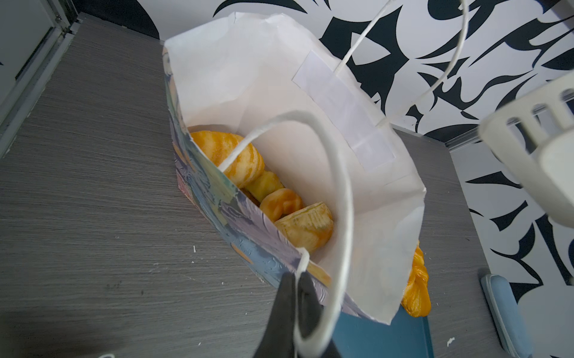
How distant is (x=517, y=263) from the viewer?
24.11 inches

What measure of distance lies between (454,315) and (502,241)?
330 millimetres

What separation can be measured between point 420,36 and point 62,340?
0.757 meters

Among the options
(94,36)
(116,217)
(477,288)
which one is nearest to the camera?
(116,217)

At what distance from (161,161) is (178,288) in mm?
194

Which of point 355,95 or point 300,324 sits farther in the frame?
point 355,95

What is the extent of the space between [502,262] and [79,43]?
1198mm

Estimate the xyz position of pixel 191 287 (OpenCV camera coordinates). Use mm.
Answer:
(-154, 164, 302)

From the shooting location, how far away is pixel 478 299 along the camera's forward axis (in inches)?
22.36

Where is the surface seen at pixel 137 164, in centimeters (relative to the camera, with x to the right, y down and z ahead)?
(-25.6, -1.1, 32.9)

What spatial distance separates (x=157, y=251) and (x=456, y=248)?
30.33 inches

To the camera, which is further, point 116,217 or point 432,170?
point 432,170

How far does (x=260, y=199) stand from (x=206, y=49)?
189mm

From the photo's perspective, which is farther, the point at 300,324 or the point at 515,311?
the point at 515,311

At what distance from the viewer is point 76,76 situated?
0.339m

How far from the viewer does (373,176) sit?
8.65 inches

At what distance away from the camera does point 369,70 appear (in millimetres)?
522

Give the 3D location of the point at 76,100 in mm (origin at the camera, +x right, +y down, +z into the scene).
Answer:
(-354, -108, 325)

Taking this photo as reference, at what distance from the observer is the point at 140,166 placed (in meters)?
0.330

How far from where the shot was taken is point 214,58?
0.168 metres

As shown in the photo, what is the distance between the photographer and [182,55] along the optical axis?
135mm

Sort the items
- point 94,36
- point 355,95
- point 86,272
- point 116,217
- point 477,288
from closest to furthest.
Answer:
point 355,95 < point 86,272 < point 116,217 < point 94,36 < point 477,288

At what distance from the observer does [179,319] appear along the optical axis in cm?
28.4
